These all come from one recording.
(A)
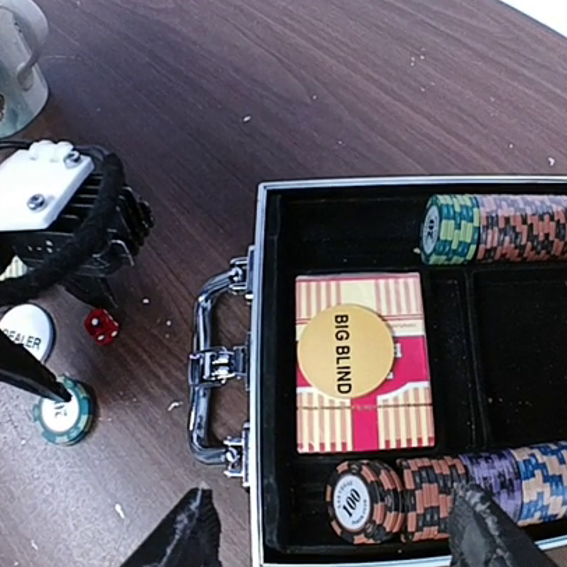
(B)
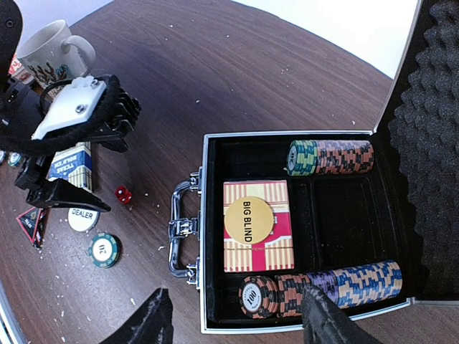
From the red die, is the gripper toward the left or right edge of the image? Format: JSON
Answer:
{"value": "right"}
